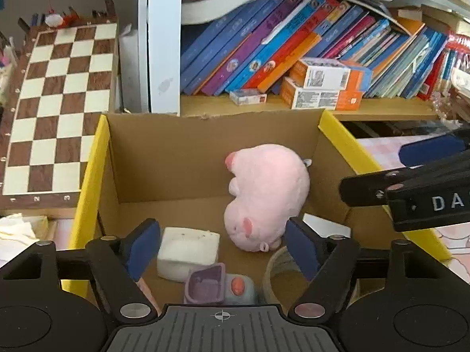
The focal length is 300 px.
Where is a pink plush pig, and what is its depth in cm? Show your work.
Pixel: (267, 192)
Edge pixels: (265, 252), (268, 143)
Size in pixels = √((268 - 265)² + (252 - 143)²) = 109 px
Actual size ≈ 10.5 cm
Depth = focal length · actual size / size in pixels = 300 · 10.5 / 109 = 28.9 cm
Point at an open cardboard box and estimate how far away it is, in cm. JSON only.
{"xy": [89, 180], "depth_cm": 19.2}
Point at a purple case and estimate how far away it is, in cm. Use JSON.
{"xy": [207, 283], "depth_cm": 21.4}
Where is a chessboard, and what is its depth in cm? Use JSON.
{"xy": [59, 112], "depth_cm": 30.8}
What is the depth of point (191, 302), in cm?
20.4
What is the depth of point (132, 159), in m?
0.299
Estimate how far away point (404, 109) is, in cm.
56.0
